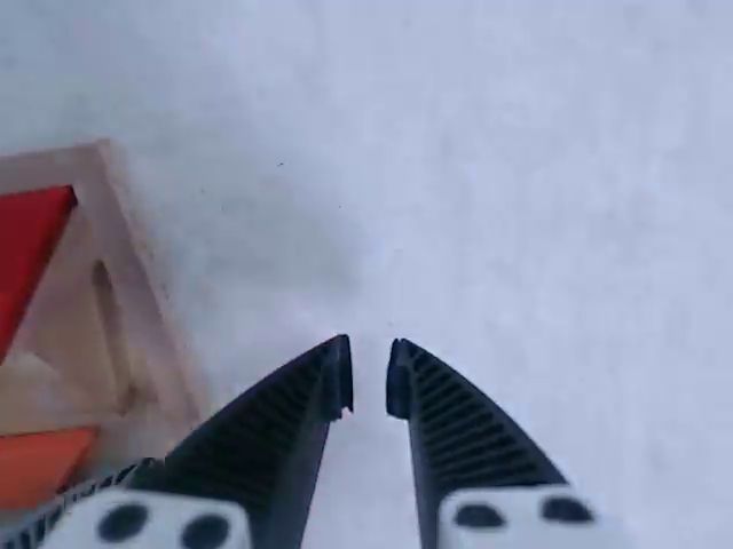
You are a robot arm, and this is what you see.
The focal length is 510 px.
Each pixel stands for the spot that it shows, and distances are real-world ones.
If I drew a straight line from the spot at pixel x=446, y=350 to the spot at pixel x=696, y=410, how long would it be? Use a full sentence. -> The Euclidean distance from the spot at pixel x=446, y=350 to the spot at pixel x=696, y=410 measures 0.078 metres.
What's the as-the-crow-flies distance from the spot at pixel x=135, y=247 to the spot at pixel x=307, y=414? Use a full sentence. -> Going straight from the spot at pixel x=135, y=247 to the spot at pixel x=307, y=414 covers 0.067 metres.
The spot at pixel x=154, y=232: more than 0.057 metres from the lens or not? Yes or no? -> yes
Given 0.06 metres, is the spot at pixel x=553, y=304 nearer the camera than that? Yes or no? -> no
What's the camera's distance to the spot at pixel x=307, y=414? Use a full sentence. -> Along the camera's viewing axis, the spot at pixel x=307, y=414 is 0.096 metres out.
How much farther off is the spot at pixel x=446, y=350 than the spot at pixel x=699, y=165? Use a full sentence. -> Depth-wise, the spot at pixel x=446, y=350 exceeds the spot at pixel x=699, y=165 by 0.027 metres.
Depth reading at the spot at pixel x=696, y=410? Use a full sentence. -> The depth of the spot at pixel x=696, y=410 is 0.155 metres.
Estimate how far the spot at pixel x=154, y=232 lies from the spot at pixel x=553, y=304 in the physical scene. Use a full sentence. -> From the spot at pixel x=553, y=304 to the spot at pixel x=154, y=232 it is 0.109 metres.
